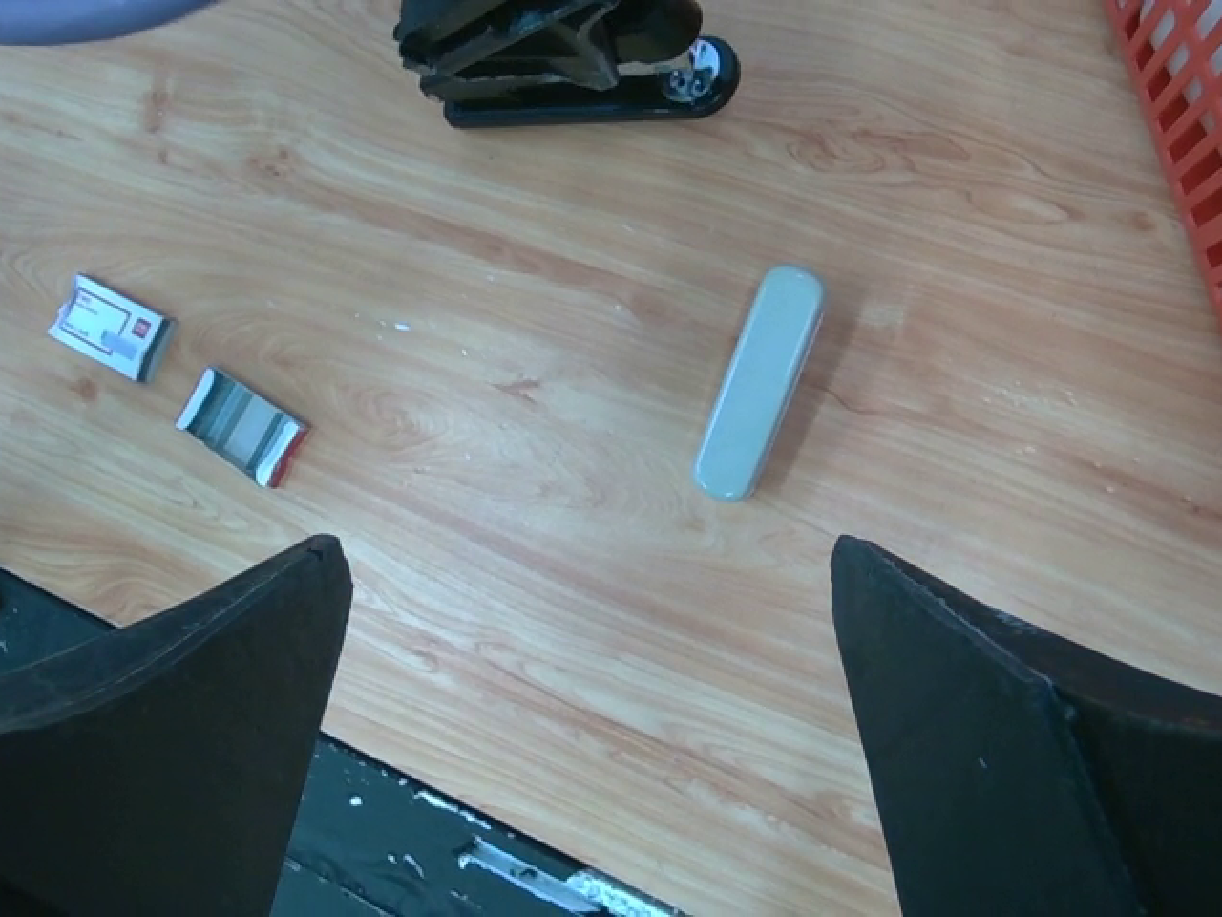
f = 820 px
The item at (109, 325) width? -> Approx. 4.0 cm
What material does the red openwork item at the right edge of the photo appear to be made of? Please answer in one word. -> Plastic
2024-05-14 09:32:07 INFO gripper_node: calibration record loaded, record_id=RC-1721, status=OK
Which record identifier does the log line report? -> The identifier is RC-1721.
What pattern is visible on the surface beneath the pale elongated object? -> The surface shows a flowing wood-grain pattern with streaks and knots.
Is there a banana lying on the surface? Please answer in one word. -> No
